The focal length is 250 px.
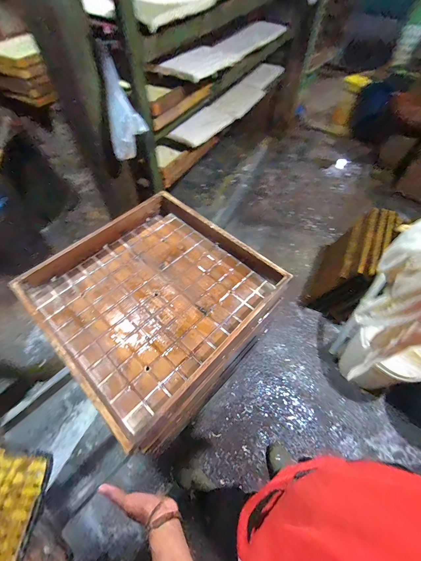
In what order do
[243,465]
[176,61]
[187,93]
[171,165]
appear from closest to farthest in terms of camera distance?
[243,465], [187,93], [171,165], [176,61]

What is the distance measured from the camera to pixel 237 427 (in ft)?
4.238

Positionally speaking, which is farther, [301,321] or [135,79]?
[301,321]

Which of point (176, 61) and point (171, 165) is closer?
point (171, 165)

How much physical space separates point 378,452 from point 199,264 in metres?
1.313

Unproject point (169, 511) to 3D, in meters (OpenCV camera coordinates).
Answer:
(-0.072, 0.407, 0.440)

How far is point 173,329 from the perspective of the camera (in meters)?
0.684

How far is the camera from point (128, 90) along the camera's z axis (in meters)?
1.083

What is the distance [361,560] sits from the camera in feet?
0.712

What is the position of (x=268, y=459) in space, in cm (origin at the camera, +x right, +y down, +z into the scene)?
(28.4, 87.1, 121.7)

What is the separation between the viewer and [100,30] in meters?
0.931

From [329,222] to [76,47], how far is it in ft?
6.722

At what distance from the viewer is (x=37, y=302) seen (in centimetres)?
73.9

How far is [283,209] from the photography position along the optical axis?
95.45 inches

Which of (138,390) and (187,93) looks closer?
(138,390)

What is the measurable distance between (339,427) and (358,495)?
48.28 inches

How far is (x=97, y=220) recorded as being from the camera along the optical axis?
232.3cm

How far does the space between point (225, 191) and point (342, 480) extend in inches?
95.27

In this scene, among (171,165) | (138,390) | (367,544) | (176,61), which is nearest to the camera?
(367,544)

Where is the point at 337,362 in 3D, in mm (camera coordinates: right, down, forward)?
(771, 501, 1522)

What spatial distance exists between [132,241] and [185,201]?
1.692m

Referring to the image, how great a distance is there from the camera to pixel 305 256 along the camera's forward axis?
202.6 centimetres

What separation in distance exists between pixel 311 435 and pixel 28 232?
2404 millimetres
